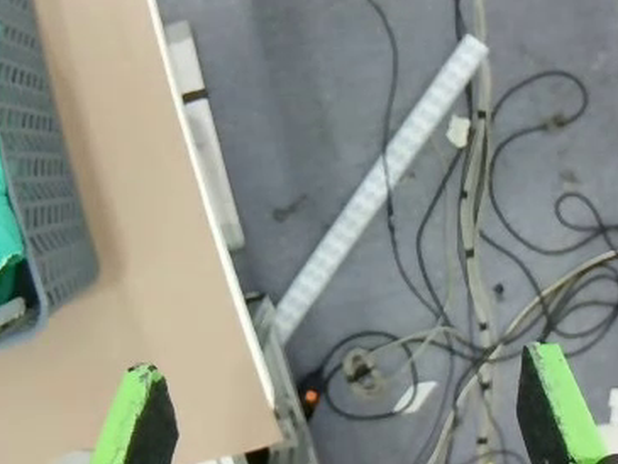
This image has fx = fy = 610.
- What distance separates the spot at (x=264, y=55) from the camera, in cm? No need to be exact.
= 134
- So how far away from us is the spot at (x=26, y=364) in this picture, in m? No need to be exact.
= 0.49
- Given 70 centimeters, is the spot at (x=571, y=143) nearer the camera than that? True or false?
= false
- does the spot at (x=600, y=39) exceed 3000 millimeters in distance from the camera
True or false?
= false
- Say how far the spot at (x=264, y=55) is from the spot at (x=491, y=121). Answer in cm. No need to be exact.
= 53
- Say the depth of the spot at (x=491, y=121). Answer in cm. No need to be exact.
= 134
